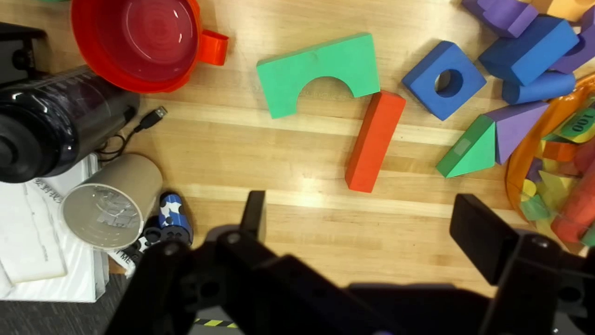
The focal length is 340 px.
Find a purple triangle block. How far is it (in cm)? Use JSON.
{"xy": [518, 130], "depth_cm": 48.9}
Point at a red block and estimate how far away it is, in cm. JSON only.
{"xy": [375, 139], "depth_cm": 48.0}
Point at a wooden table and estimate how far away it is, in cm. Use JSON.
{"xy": [223, 139], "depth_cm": 50.7}
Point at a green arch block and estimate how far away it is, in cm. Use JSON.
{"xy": [321, 69], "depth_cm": 43.6}
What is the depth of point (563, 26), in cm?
39.4
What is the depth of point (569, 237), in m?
0.460
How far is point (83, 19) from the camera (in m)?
0.373
